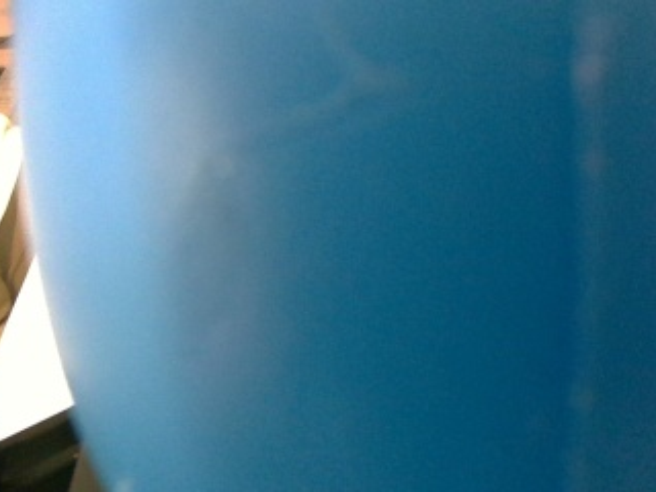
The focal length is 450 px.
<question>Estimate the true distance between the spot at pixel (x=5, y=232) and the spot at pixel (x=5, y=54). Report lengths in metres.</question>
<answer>1.519 metres</answer>
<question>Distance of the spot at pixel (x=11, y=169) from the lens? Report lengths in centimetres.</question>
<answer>Close to 36.5 centimetres.</answer>
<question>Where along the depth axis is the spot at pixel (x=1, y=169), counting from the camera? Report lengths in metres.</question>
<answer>I'd estimate 0.362 metres.</answer>
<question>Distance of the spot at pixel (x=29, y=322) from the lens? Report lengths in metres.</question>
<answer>It's 0.196 metres away.</answer>
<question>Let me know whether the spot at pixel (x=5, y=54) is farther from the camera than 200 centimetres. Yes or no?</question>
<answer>No</answer>
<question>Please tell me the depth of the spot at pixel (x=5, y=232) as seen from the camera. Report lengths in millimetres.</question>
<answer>363 millimetres or so.</answer>
